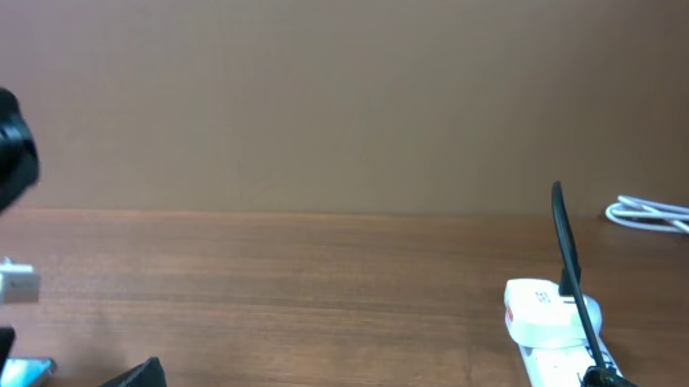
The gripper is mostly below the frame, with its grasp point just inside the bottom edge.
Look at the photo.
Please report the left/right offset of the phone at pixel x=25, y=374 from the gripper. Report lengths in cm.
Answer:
Left 27.1 cm.
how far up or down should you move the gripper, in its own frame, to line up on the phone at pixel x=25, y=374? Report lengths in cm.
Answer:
Down 16.9 cm.
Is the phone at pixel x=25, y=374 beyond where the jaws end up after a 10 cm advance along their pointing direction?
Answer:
Yes.
